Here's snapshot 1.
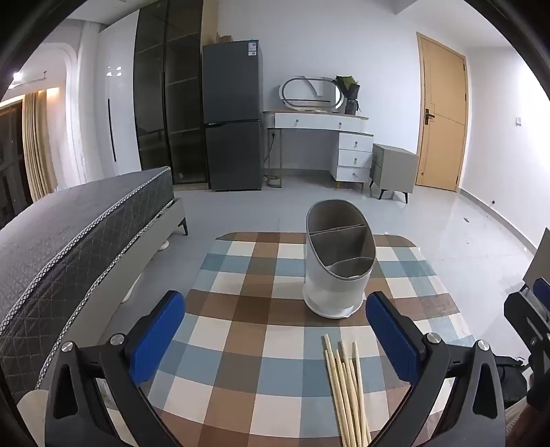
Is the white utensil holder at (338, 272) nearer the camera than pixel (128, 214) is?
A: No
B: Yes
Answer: B
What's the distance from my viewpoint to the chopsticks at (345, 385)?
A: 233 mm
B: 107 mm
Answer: A
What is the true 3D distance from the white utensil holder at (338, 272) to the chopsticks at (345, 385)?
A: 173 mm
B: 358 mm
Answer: A
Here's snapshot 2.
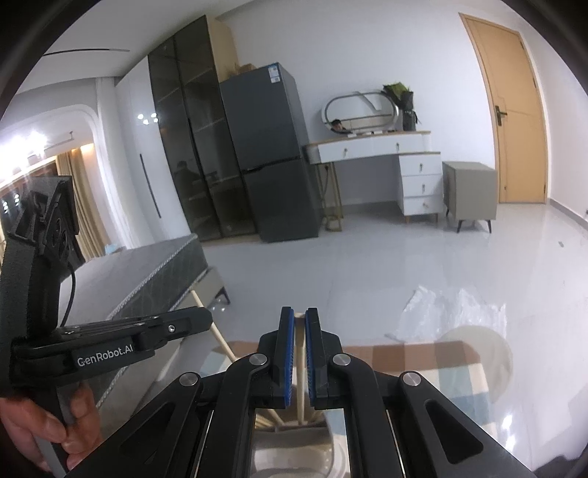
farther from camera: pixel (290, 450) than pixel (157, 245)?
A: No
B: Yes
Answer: A
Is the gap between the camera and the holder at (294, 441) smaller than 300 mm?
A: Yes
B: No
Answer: A
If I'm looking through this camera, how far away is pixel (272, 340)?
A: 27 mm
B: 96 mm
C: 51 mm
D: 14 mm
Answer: B
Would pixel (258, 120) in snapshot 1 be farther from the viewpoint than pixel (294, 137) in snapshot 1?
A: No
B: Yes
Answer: A
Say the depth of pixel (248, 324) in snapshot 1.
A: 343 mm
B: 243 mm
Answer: A
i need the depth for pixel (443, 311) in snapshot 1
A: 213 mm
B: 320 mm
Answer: B
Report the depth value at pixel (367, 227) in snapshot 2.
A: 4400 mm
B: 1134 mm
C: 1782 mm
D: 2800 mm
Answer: C
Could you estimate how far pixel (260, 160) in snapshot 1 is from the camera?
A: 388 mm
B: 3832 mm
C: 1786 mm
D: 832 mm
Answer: C
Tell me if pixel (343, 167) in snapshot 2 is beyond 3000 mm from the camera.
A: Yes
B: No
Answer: B
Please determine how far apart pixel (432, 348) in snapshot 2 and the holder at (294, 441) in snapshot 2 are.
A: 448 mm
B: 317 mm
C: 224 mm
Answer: B
